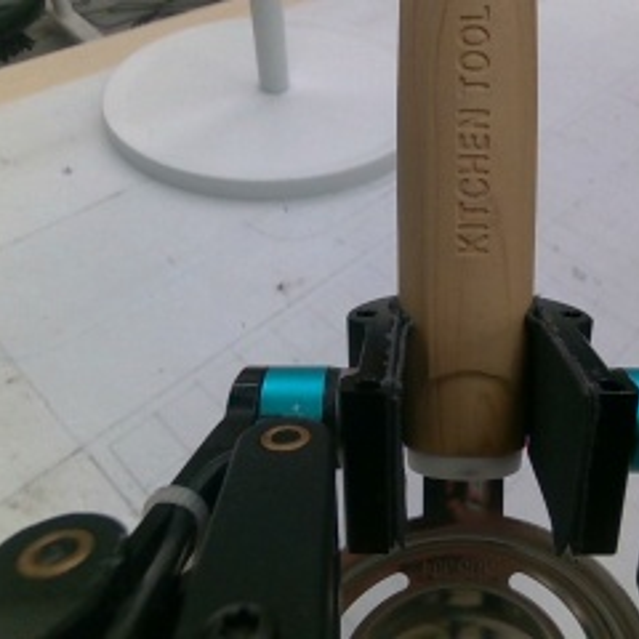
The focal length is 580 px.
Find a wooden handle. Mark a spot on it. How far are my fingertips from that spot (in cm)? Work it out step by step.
Where the fingertips would meet: at (456, 357), depth ≈ 11.4 cm
Wooden handle: at (467, 38), depth ≈ 9.2 cm
Ahead = object depth − fingertip depth = 9.2 − 11.4 = -2.2 cm
Right of the fingertips ≈ 0.0 cm
Down from the fingertips ≈ -5.2 cm
Straight-line distance = √(ahead² + right² + down²) = √((-2.2)² + 0.0² + (-5.2)²) = 5.6 cm
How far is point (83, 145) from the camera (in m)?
0.34
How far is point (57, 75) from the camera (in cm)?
40.0
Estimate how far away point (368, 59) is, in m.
0.41
